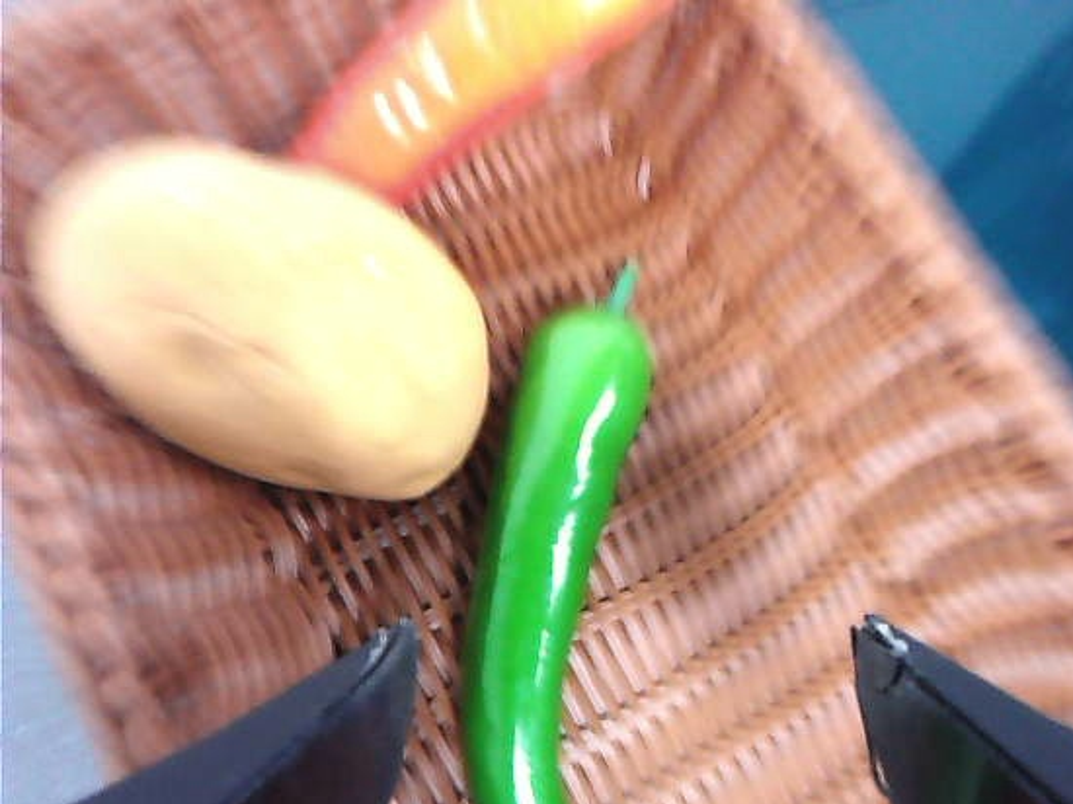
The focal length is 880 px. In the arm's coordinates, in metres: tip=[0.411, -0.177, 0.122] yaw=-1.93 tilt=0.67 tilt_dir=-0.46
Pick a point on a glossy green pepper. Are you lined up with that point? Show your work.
Glossy green pepper: pixel (549, 588)
Where the gripper would land if it went straight down: (609, 691)
Offset right in the image ≈ -0.016 m
Offset up in the image ≈ 0.022 m
Image right, in the arm's axes = (cos(yaw), sin(yaw)) = (cos(-1.93), sin(-1.93)) = (-0.352, -0.936)
Image up, in the arm's axes = (-sin(yaw), cos(yaw)) = (0.936, -0.352)
Move = offset right × image right + offset up × image up = -0.016 × (-0.352, -0.936) + 0.022 × (0.936, -0.352) = (0.026, 0.007) m
Goal = tip + move = (0.411, -0.177) + (0.026, 0.007) = (0.437, -0.170) m
Distance to move = √(0.026² + 0.007²) = 0.027 m
Lined up (within 0.02 m)? 0.027 ≥ 0.02, so no
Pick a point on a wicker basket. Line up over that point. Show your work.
Wicker basket: pixel (820, 490)
Where the gripper would land if it went straight down: (609, 691)
Offset right in the image ≈ 0.058 m
Offset up in the image ≈ 0.054 m
Image right, in the arm's axes = (cos(yaw), sin(yaw)) = (cos(-1.93), sin(-1.93)) = (-0.352, -0.936)
Image up, in the arm's axes = (-sin(yaw), cos(yaw)) = (0.936, -0.352)
Move = offset right × image right + offset up × image up = 0.058 × (-0.352, -0.936) + 0.054 × (0.936, -0.352) = (0.030, -0.073) m
Goal = tip + move = (0.411, -0.177) + (0.030, -0.073) = (0.441, -0.250) m
Distance to move = √(0.030² + (-0.073)²) = 0.079 m
Already lined up (within 0.02 m)? 0.079 ≥ 0.02, so no
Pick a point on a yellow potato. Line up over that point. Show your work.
Yellow potato: pixel (256, 322)
Where the gripper would land if it went straight down: (609, 691)
Offset right in the image ≈ -0.075 m
Offset up in the image ≈ 0.068 m
Image right, in the arm's axes = (cos(yaw), sin(yaw)) = (cos(-1.93), sin(-1.93)) = (-0.352, -0.936)
Image up, in the arm's axes = (-sin(yaw), cos(yaw)) = (0.936, -0.352)
Move = offset right × image right + offset up × image up = -0.075 × (-0.352, -0.936) + 0.068 × (0.936, -0.352) = (0.090, 0.046) m
Goal = tip + move = (0.411, -0.177) + (0.090, 0.046) = (0.501, -0.131) m
Distance to move = √(0.090² + 0.046²) = 0.101 m
Already lined up (within 0.02 m)? 0.101 ≥ 0.02, so no
